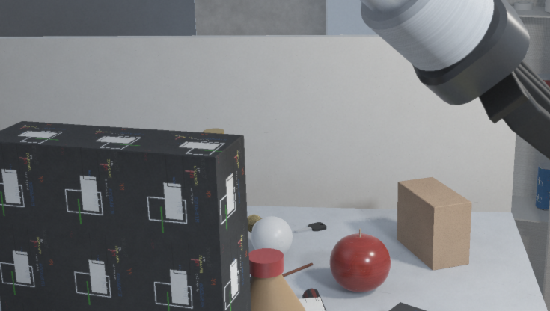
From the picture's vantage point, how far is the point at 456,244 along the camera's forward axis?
1.018 meters

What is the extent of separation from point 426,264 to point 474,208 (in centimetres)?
28.7

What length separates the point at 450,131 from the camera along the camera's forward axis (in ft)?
4.106

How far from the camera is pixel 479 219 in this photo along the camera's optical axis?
3.857ft

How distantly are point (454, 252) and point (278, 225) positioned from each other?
227 millimetres

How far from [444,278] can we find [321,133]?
36.7 cm

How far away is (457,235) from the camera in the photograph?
101.5cm

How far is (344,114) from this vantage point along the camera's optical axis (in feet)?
4.157

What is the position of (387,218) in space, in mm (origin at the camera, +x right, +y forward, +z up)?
(166, 1188, -94)

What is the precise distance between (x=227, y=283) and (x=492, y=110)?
24.3 cm

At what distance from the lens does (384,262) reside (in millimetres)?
945

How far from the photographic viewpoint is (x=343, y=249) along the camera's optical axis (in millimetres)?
948

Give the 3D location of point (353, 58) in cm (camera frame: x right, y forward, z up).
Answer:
(12.1, 123.8, 15.0)

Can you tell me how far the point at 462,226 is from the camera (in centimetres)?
101.4

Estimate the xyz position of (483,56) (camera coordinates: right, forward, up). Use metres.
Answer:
(0.107, 0.413, 0.051)

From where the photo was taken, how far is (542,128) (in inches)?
17.51
